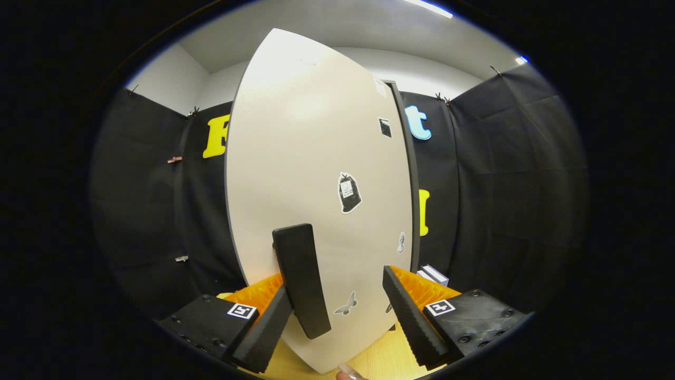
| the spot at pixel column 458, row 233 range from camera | 87.6 centimetres |
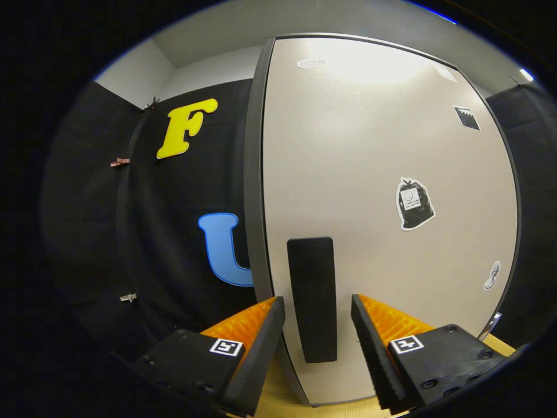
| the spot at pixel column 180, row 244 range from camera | 61.9 centimetres |
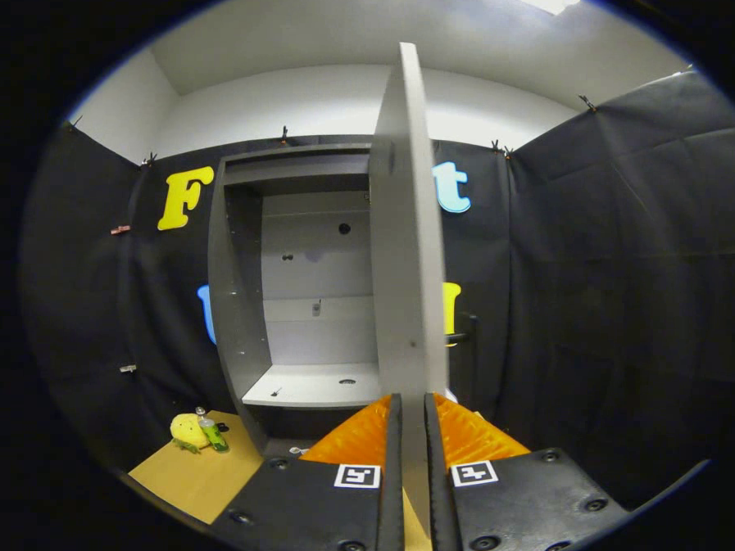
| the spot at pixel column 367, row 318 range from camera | 77.1 centimetres |
